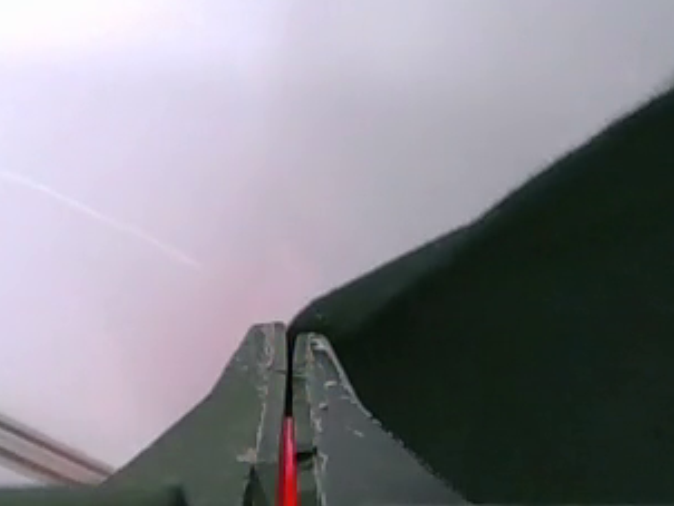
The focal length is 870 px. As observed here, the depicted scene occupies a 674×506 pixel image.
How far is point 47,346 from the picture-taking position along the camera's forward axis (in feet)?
2.436

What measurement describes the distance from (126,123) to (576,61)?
0.415 m

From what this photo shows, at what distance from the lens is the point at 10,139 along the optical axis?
2.052 ft

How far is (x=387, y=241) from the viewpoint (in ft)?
2.736

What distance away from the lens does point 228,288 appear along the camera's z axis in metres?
0.788

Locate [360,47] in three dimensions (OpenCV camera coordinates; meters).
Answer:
(0.019, -0.166, 0.702)

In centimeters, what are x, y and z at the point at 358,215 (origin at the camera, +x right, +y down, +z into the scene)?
(1.9, -3.5, 80.0)

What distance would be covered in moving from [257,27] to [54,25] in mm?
150

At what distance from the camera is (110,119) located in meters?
0.648

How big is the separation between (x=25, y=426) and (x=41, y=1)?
0.395m

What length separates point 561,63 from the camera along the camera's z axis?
0.796 m

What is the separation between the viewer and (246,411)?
104mm

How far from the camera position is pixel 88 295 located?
0.730 m

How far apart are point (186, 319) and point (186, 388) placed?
0.086 metres

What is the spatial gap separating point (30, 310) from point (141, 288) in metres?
0.094

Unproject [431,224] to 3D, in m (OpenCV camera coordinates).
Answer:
(0.091, -0.028, 0.845)

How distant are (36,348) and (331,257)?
0.276m

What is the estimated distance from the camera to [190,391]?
0.843m
